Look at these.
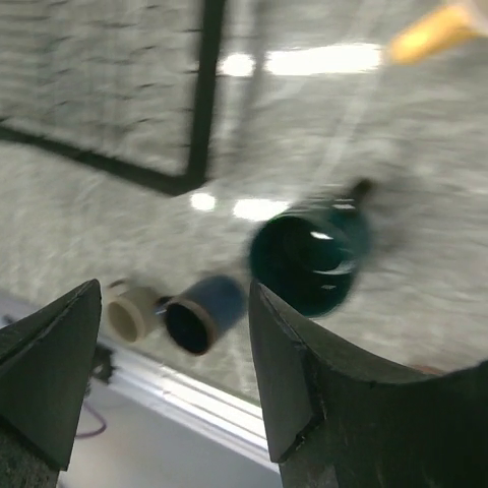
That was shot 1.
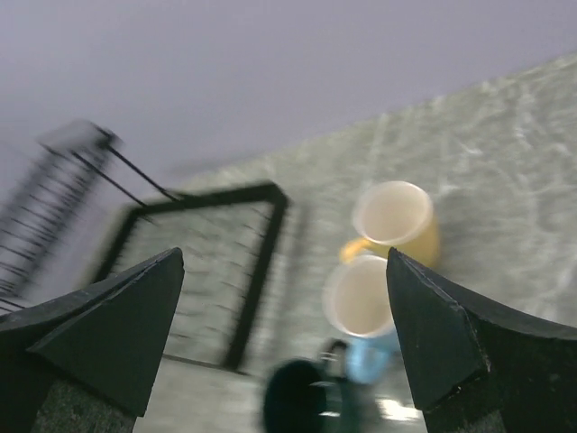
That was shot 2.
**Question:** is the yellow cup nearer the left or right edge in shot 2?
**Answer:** Right

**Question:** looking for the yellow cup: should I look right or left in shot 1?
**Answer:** Right

